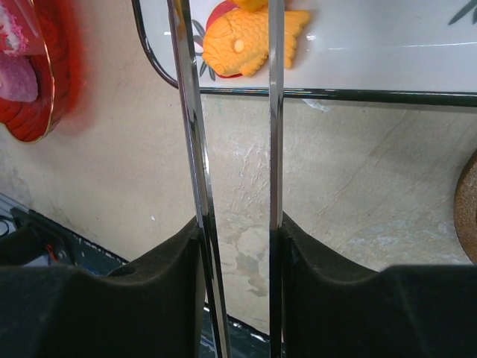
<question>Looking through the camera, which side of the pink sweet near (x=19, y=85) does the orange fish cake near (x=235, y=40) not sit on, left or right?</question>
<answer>Left</answer>
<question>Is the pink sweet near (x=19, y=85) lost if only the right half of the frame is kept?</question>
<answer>Yes</answer>
